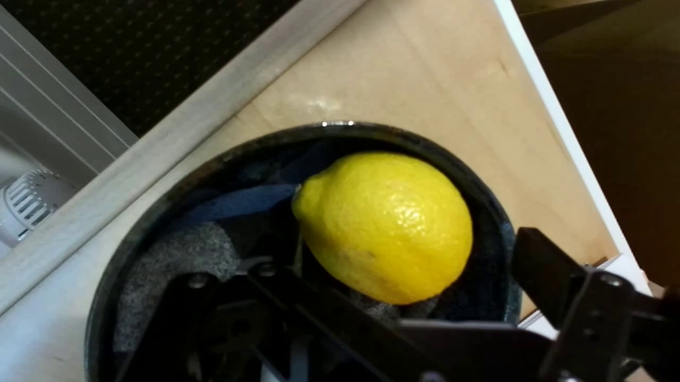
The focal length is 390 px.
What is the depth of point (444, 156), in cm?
15.3
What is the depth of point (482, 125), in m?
0.220
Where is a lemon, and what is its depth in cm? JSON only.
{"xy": [381, 211], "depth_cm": 14.5}
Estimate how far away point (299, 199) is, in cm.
16.5
